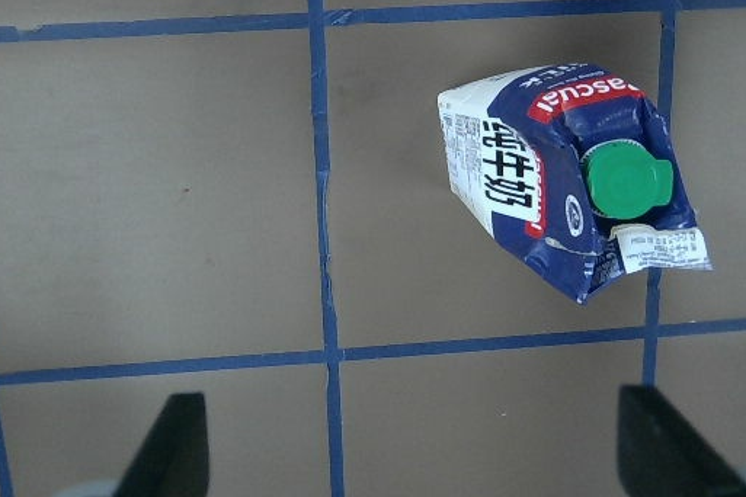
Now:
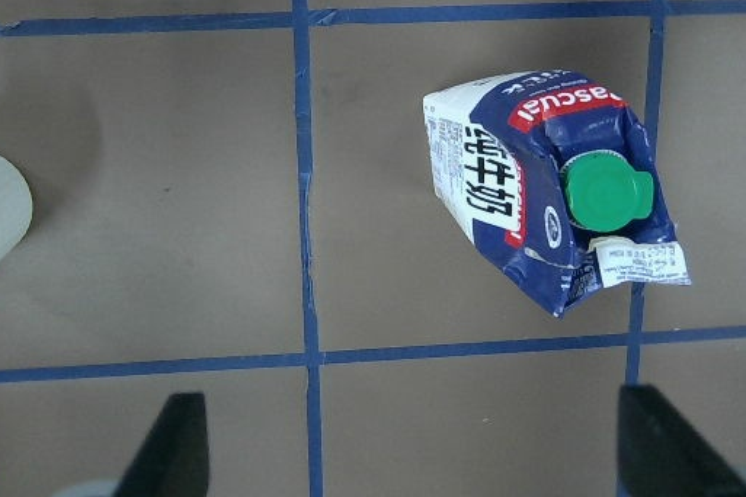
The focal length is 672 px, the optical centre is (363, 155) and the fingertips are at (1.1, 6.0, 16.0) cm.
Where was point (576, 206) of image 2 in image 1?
[597, 194]
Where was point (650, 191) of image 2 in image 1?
[670, 178]
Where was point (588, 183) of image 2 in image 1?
[608, 172]
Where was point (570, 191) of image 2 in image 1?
[591, 179]
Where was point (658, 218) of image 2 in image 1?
[678, 205]
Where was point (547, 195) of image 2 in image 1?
[568, 184]
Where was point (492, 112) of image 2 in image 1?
[510, 105]
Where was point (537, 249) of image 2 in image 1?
[558, 238]
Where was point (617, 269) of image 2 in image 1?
[639, 255]
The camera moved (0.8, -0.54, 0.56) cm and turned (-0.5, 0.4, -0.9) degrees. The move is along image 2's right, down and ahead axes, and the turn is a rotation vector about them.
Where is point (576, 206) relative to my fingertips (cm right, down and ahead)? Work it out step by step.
Same point in image 1: (597, 194)
Lens distortion: small
With the camera's turn undone = (597, 194) rotated by (0.5, -0.4, 0.9) degrees = (591, 192)
Disparity in x = 591 - 576 = 15 px
Pixels from centre = 591 - 363 = 228 px
Depth = (focal length * move right - pixels from centre * move ahead) / disparity = (672 * 0.8 - 228 * 0.56) / 15 = (537.6 - 127.68) / 15 = 409.92 / 15 = 27.3 cm
Right of the camera = (x - centre x) * depth / focal length = (576 - 363) * 27.3 / 672 = 8.7 cm
Down from the camera = (y - centre y) * depth / focal length = (206 - 155) * 27.3 / 672 = 2.1 cm
From the fingertips = (right, down, depth) - fingertips = (8.7, 2.1, 27.3) - (1.1, 6.0, 16.0) = (7.6, -3.9, 11.3) cm
Would closing now pinch that exact spot? no
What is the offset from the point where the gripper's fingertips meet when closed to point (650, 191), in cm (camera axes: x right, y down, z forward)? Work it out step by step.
Same point in image 1: (670, 178)
Lens distortion: small
With the camera's turn undone = (670, 178) rotated by (0.5, -0.4, 0.9) degrees = (664, 177)
Disparity in x = 664 - 650 = 14 px
Pixels from centre = 664 - 363 = 301 px
Depth = (focal length * move right - pixels from centre * move ahead) / disparity = (672 * 0.8 - 301 * 0.56) / 14 = (537.6 - 168.56) / 14 = 369.04 / 14 = 26.4 cm
Right of the camera = (x - centre x) * depth / focal length = (650 - 363) * 26.4 / 672 = 11.3 cm
Down from the camera = (y - centre y) * depth / focal length = (191 - 155) * 26.4 / 672 = 1.4 cm
From the fingertips = (right, down, depth) - fingertips = (11.3, 1.4, 26.4) - (1.1, 6.0, 16.0) = (10.2, -4.6, 10.4) cm
Would closing now pinch that exact spot? no
